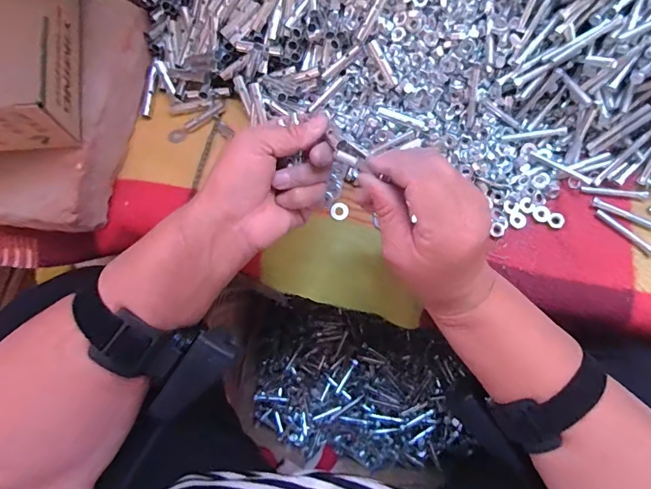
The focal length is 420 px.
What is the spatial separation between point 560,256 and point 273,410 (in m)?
0.56

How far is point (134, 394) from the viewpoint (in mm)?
315

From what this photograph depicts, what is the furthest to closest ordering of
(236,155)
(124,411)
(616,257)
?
(616,257)
(124,411)
(236,155)

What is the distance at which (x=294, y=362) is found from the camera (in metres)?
0.72

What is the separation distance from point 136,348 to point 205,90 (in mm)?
258

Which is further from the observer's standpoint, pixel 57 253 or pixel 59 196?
pixel 57 253

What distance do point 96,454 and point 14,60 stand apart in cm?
37.7

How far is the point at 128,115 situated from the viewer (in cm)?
42.7

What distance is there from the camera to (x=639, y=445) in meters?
0.27

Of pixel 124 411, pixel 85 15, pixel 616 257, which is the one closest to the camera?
pixel 124 411

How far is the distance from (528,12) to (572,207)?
17.6cm

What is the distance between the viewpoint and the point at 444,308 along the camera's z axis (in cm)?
28.6

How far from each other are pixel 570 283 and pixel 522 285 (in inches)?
1.65

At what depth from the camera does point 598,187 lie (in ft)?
1.19

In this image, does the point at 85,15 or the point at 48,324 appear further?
the point at 85,15

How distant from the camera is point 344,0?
0.37m

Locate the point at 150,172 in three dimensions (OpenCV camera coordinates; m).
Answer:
(-0.177, -0.076, 0.439)

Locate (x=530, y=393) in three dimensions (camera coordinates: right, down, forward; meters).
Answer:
(0.138, 0.098, 0.280)

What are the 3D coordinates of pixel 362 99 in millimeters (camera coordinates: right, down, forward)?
(36, -140, 389)

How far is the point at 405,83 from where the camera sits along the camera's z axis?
1.189 feet

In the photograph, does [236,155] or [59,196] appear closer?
[236,155]

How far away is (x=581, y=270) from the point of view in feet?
1.16

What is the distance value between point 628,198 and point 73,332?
45.8 centimetres
